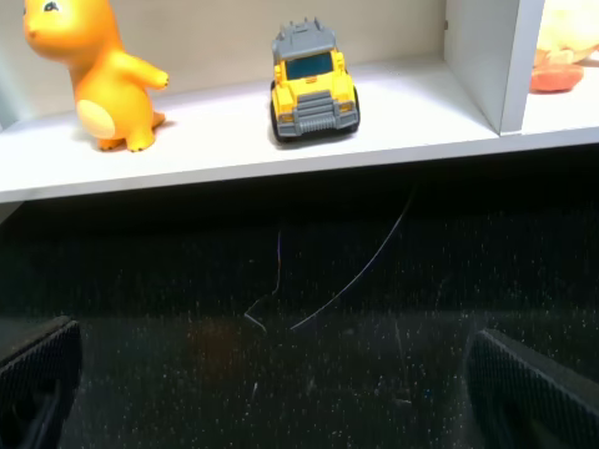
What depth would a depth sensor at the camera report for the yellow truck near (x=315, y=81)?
0.280 m
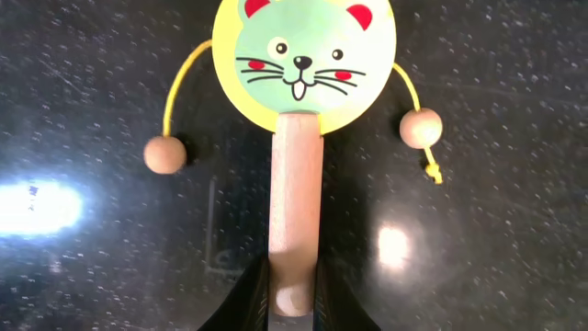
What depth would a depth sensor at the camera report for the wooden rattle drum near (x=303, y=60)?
0.076 m
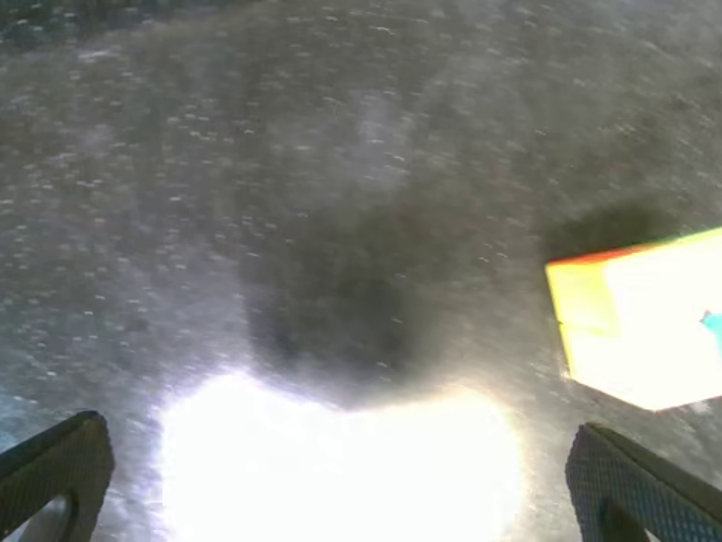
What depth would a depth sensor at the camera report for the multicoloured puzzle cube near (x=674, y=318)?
0.163 m
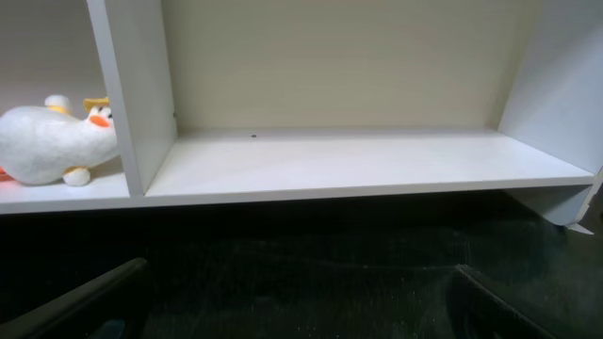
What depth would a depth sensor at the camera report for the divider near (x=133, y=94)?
0.278 m
